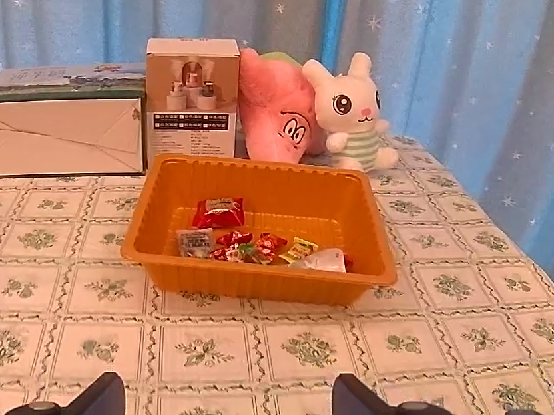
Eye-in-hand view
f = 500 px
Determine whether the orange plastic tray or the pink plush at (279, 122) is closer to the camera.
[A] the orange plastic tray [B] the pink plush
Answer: A
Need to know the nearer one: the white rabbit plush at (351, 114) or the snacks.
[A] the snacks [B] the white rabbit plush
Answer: A
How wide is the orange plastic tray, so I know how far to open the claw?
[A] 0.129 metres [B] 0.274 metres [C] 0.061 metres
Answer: B
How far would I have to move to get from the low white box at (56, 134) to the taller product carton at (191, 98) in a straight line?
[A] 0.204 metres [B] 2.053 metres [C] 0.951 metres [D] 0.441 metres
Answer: A
